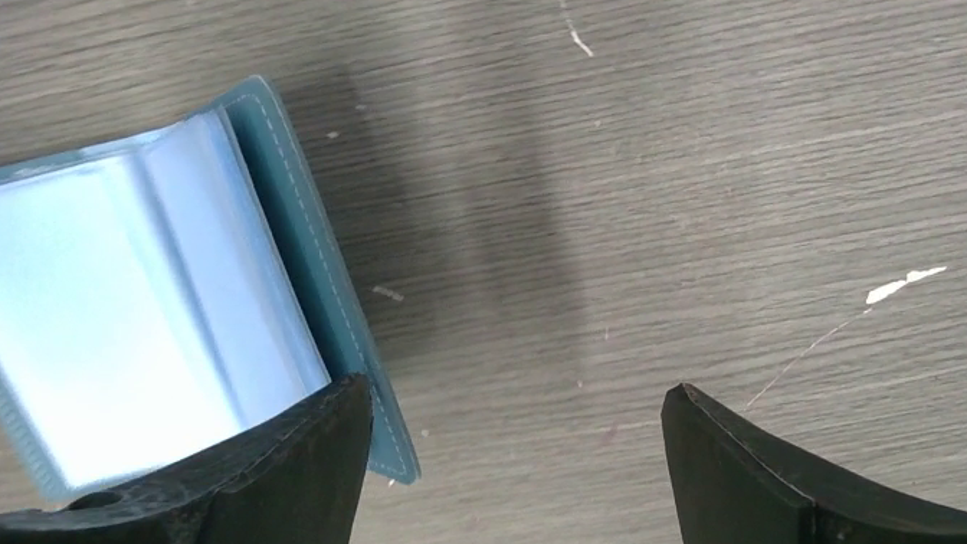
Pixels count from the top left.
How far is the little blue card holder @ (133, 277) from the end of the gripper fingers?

About 12.4 cm straight-line.

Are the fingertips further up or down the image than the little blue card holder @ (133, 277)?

In the image, the fingertips appear further down.

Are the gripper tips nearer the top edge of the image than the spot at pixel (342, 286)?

No.

